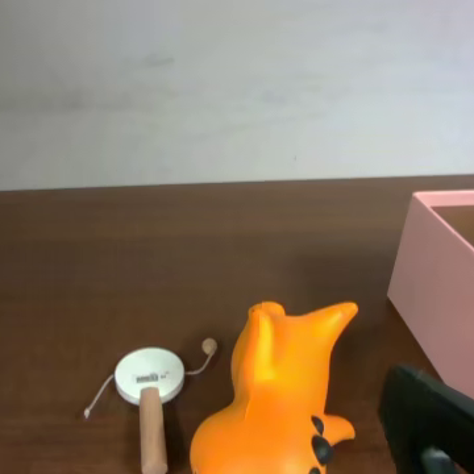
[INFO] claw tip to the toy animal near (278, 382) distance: 0.15 meters.
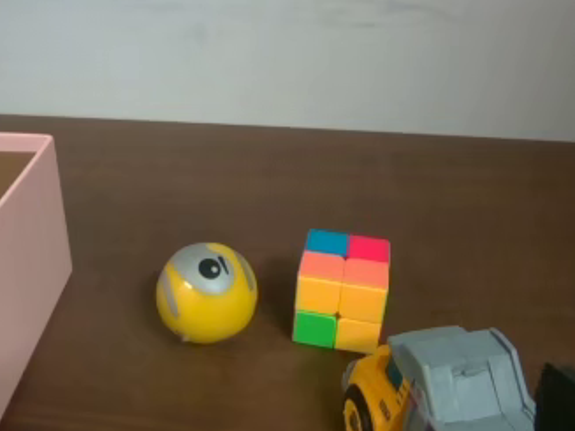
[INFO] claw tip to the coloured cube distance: 0.23 meters.
